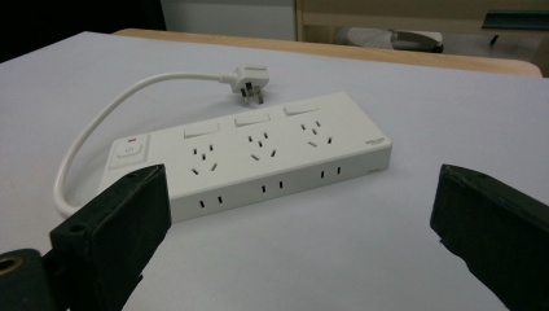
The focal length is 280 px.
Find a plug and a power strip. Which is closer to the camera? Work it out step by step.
Plug: pixel (250, 80), depth ≈ 29.6 cm
Power strip: pixel (242, 158), depth ≈ 20.5 cm
Comparison: 20.5 < 29.6
Answer: power strip
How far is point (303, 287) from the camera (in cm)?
15.5
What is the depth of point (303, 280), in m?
0.158
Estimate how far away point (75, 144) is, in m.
0.240
